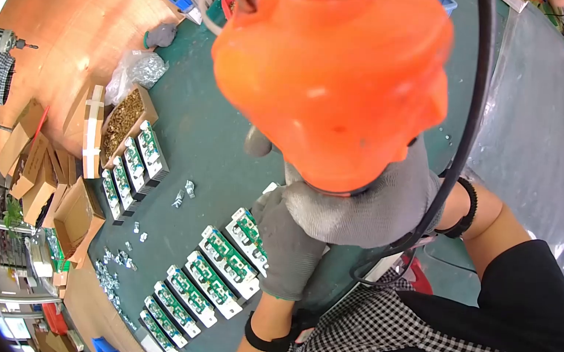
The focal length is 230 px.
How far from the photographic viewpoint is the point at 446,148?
300 mm

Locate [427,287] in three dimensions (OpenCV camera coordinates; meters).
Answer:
(0.517, 0.429, 0.632)

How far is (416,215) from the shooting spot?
4.18 inches

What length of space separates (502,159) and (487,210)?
0.215 m

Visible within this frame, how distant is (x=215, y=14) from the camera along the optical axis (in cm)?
46.2

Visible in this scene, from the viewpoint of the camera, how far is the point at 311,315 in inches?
11.08

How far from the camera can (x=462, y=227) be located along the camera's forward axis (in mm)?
169

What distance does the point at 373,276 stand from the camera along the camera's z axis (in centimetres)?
35.5

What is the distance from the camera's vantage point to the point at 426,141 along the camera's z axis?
11.85 inches

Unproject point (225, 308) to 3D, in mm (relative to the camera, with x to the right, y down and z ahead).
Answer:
(-100, 232, 337)

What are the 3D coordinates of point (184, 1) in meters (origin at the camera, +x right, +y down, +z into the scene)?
(-0.268, -0.444, 0.421)

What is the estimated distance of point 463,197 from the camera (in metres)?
0.156

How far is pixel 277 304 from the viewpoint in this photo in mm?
237
